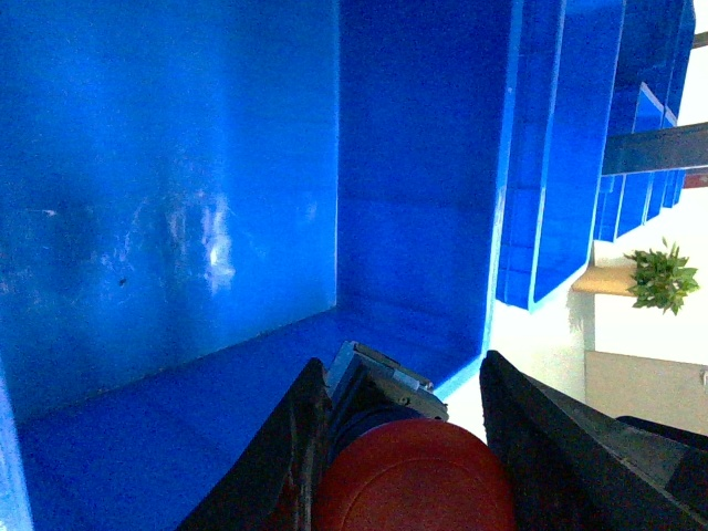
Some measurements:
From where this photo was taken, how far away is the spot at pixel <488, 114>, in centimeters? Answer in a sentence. Seen from the camera, the spot at pixel <488, 114> lies at a depth of 33.9 centimeters.
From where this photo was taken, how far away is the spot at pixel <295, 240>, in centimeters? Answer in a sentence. Seen from the camera, the spot at pixel <295, 240> lies at a depth of 41.4 centimeters.
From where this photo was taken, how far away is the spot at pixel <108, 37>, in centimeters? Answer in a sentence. Seen from the camera, the spot at pixel <108, 37> lies at a depth of 26.8 centimeters.
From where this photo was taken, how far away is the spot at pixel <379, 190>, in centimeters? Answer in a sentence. Seen from the camera, the spot at pixel <379, 190> lies at a depth of 41.6 centimeters.
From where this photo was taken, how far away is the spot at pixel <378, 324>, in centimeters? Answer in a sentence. Seen from the camera, the spot at pixel <378, 324> lies at a depth of 44.3 centimeters.
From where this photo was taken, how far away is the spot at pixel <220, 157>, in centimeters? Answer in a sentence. Seen from the camera, the spot at pixel <220, 157> lies at a depth of 34.1 centimeters.
